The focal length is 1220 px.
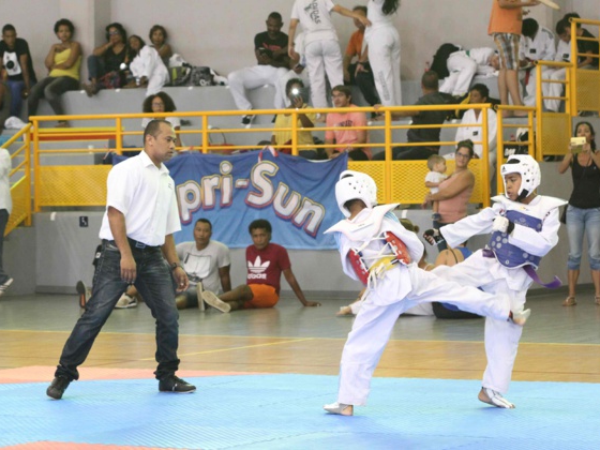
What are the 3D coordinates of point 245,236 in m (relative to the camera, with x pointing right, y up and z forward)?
(-0.86, -0.18, 19.32)

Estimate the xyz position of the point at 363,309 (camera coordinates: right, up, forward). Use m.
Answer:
(0.45, -0.60, 8.65)

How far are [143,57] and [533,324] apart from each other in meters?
12.0

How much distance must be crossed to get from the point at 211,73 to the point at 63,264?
17.2 ft

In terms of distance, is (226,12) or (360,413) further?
(226,12)

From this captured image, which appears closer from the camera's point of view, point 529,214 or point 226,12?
point 529,214

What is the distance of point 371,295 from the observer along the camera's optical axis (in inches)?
341

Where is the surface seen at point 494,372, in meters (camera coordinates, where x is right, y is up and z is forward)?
(1.39, -1.05, 8.73)

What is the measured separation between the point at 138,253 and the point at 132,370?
2048 millimetres

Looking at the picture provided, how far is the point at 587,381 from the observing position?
32.9ft

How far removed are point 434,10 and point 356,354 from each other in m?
15.8

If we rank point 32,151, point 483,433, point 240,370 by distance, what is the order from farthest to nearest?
1. point 32,151
2. point 240,370
3. point 483,433

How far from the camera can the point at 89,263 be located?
2060 centimetres

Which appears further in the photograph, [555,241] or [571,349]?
[571,349]

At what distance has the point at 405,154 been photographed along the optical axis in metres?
18.8

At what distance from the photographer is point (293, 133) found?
19.3 m

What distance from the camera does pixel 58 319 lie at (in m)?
16.3

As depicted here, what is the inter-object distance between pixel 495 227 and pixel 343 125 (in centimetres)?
1070

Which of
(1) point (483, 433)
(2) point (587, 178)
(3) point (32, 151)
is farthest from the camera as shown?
(3) point (32, 151)

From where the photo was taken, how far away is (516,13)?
18663 millimetres

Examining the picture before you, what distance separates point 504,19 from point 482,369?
29.6 feet

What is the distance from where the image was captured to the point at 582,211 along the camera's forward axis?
17.0 m

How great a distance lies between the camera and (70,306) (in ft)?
60.0
